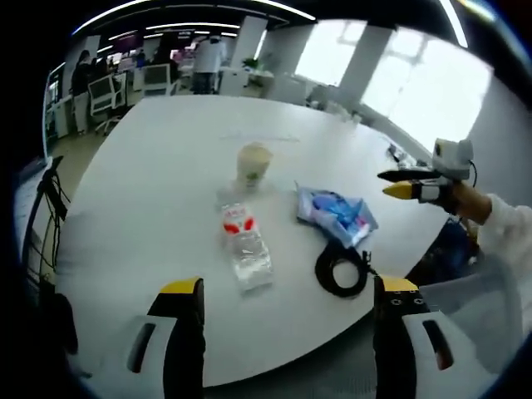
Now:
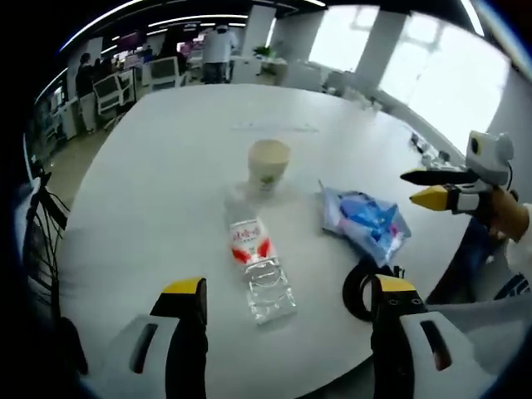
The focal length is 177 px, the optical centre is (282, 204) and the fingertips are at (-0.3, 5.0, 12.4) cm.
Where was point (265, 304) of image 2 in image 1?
[250, 273]
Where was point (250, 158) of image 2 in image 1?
[239, 159]
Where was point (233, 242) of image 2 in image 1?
[224, 219]
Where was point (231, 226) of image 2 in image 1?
[223, 208]
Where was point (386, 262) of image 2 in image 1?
[352, 244]
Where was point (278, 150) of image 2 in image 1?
[263, 153]
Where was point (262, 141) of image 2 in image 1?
[249, 147]
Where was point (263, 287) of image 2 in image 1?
[248, 262]
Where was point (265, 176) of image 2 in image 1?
[250, 173]
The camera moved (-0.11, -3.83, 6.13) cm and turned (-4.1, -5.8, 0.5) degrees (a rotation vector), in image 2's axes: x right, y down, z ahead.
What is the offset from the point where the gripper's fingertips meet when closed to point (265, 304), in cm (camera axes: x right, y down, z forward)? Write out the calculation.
Same point in image 1: (250, 273)
Lens distortion: too large to triangulate
Depth ≈ 17.9 cm
Right of the camera ≈ -2.0 cm
Down from the camera ≈ 11.6 cm
Offset = (right, down, depth) - fingertips = (-2.0, 11.6, 17.9) - (-0.3, 5.0, 12.4) = (-1.7, 6.6, 5.5) cm
Is that point where the fingertips would close? no
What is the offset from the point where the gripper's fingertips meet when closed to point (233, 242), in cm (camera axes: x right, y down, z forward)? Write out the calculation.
Same point in image 1: (224, 219)
Lens distortion: small
Without the rotation = (224, 219) rotated by (4.1, 5.8, -0.5) degrees = (244, 206)
Shift in y = 206 - 242 = -36 px
Pixels from centre = 206 - 204 = 2 px
Depth = (focal length · move down - pixels from centre · move ahead) / shift = (177 · (-3.83) - 2 · 6.13) / (-36) = (-677.91 - 12.26) / (-36) = -690.17 / (-36) = 19.2 cm
Right of the camera ≈ -5.6 cm
Down from the camera ≈ 4.3 cm
Offset = (right, down, depth) - fingertips = (-5.6, 4.3, 19.2) - (-0.3, 5.0, 12.4) = (-5.3, -0.7, 6.8) cm
Is that point where the fingertips would close? no
